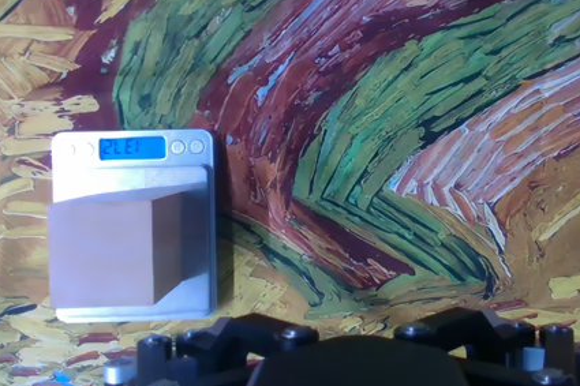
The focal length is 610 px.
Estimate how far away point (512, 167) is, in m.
0.421
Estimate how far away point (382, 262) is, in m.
0.418
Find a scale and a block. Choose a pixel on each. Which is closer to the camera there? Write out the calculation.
Scale: pixel (112, 164), depth: about 40.4 cm
Block: pixel (115, 229), depth: about 34.0 cm
Depths: 34.0 < 40.4
Closer to the camera: block
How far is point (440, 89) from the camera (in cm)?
42.0
